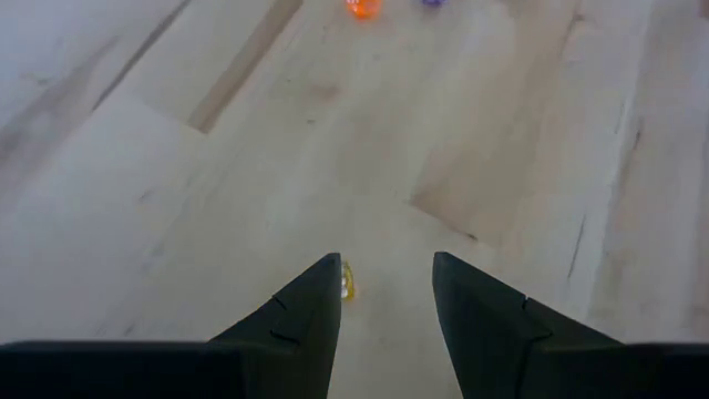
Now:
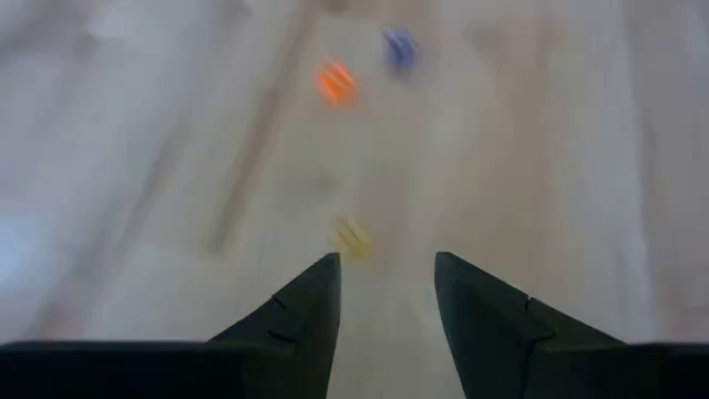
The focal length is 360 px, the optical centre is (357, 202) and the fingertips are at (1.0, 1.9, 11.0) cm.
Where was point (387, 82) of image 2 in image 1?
[414, 14]
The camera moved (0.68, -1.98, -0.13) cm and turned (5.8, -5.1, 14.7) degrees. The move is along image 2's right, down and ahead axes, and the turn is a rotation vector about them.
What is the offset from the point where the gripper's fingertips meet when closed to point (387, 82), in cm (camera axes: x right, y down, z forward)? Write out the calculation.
In image 1: (414, 14)
Lens distortion: small
Corrected for the turn = (414, 14) rotated by (-5.8, 5.1, -14.7) degrees = (400, 44)
Parallax in y = 44 − 82 = -38 px
Pixels from centre = 44 − 202 = -158 px
Depth = (focal length × move down − pixels from centre × move ahead) / parallax = (360 × (-1.98) − (-158) × (-0.13)) / (-38) = (-712.8 − 20.54) / (-38) = -733.34 / (-38) = 19.3 cm
Right of the camera = (x − centre x) × depth / focal length = (387 − 357) × 19.3 / 360 = 1.6 cm
Down from the camera = (y − centre y) × depth / focal length = (82 − 202) × 19.3 / 360 = -6.4 cm
From the fingertips = (right, down, depth) − fingertips = (1.6, -6.4, 19.3) − (1.0, 1.9, 11.0) = (0.6, -8.3, 8.3) cm
Between the fingers? no
